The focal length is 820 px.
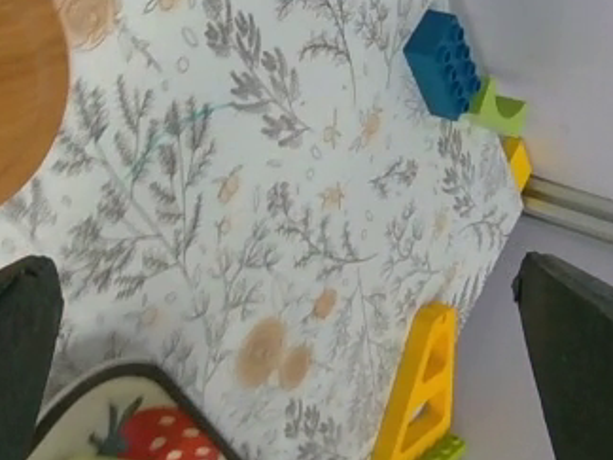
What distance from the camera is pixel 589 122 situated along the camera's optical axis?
1.889 feet

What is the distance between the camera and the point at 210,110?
1.138 ft

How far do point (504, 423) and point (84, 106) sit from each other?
1.542 ft

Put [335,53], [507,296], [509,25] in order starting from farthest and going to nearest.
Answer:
[507,296] → [509,25] → [335,53]

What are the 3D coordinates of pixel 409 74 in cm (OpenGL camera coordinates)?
(6.0, 9.0, -47.2)

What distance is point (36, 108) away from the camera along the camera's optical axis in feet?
0.88

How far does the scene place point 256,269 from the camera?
0.41m

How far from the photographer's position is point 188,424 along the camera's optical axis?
0.38m

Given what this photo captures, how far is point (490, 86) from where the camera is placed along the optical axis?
50.7 cm

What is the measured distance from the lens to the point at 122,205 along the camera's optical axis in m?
0.32

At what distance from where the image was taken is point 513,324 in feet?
2.24

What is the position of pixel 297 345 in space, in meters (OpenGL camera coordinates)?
(-0.005, -0.064, -0.469)

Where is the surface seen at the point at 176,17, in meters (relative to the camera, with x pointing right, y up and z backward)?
(-0.051, 0.083, -0.314)

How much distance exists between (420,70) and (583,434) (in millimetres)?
368

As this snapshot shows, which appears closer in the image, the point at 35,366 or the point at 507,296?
the point at 35,366

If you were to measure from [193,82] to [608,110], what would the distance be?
1.089 feet

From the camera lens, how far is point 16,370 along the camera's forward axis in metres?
0.13

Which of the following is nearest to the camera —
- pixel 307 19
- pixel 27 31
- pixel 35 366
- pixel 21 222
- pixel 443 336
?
pixel 35 366

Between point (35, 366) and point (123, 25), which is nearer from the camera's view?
point (35, 366)

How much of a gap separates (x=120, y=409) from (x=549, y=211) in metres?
0.45

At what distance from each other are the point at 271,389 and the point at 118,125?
0.20 meters

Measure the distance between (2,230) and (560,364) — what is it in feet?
0.70

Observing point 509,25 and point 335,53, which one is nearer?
point 335,53
